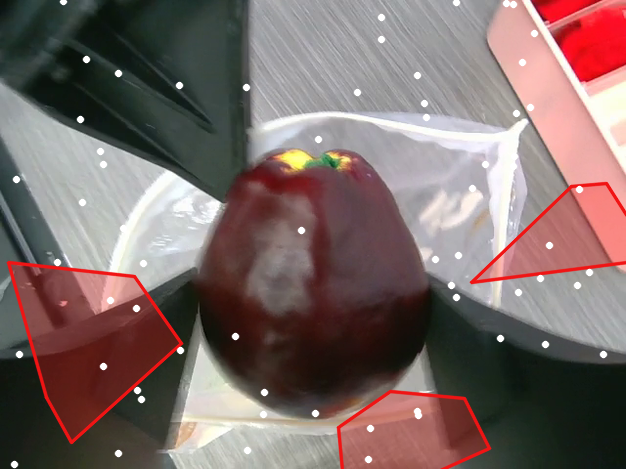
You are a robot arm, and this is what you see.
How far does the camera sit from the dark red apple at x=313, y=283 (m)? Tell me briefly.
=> Somewhere near 0.098 m.
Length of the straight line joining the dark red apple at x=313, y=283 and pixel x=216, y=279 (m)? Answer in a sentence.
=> I get 0.030 m.
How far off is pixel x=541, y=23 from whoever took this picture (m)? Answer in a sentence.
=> It's about 0.308 m away.
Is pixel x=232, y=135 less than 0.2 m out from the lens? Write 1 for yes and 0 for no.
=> 1
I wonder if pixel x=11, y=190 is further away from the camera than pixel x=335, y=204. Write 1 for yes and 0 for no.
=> 1
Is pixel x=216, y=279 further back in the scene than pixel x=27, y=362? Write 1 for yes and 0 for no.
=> 1
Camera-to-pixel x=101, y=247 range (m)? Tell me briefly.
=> Roughly 0.382 m from the viewpoint.
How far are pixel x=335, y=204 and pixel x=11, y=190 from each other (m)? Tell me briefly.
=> Looks like 0.438 m.
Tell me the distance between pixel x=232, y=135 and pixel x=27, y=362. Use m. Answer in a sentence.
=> It comes to 0.089 m.
